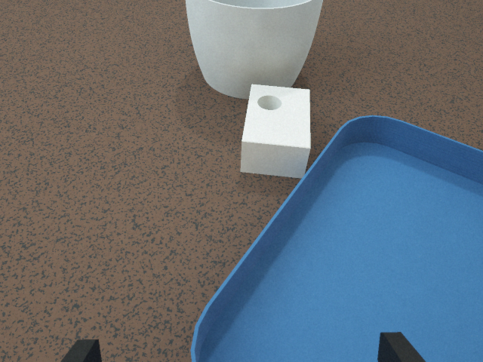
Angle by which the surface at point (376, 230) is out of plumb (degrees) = 90
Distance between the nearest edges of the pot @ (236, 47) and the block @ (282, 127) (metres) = 0.014
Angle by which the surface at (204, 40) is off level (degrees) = 85
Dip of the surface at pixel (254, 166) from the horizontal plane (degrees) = 90
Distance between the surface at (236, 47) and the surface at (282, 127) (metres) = 0.080
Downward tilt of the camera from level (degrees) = 48
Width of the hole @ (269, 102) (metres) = 0.019
